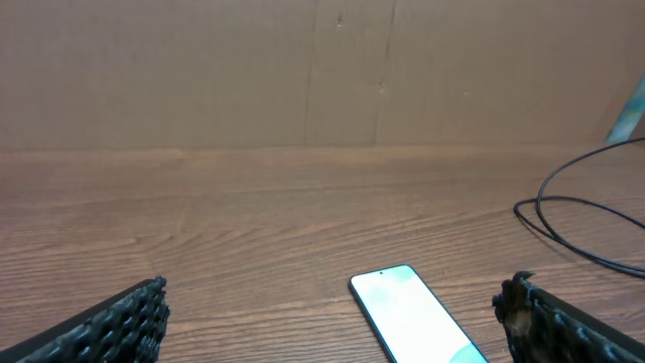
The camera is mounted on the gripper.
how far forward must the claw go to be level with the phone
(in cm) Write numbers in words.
Thirteen centimetres
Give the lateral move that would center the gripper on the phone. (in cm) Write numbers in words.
Right by nine centimetres
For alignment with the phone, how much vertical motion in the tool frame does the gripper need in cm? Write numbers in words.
Down by eighteen centimetres
